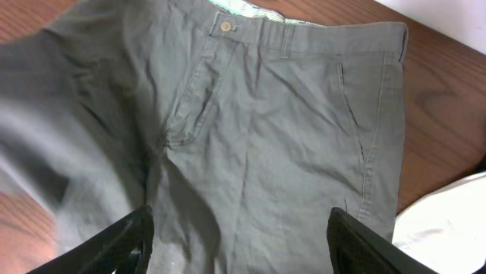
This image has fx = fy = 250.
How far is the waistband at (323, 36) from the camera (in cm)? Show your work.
Real size ~ 29.0 cm
Opposite edges: (198, 23), (405, 46)
Apparent size = sqrt((405 - 198)**2 + (46 - 23)**2) = 208 px
Distance = focal length * real size / apparent size = 250 * 29.0 / 208 = 34.9 cm
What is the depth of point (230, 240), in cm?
32.0
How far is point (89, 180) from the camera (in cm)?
30.8
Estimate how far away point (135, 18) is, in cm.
35.8
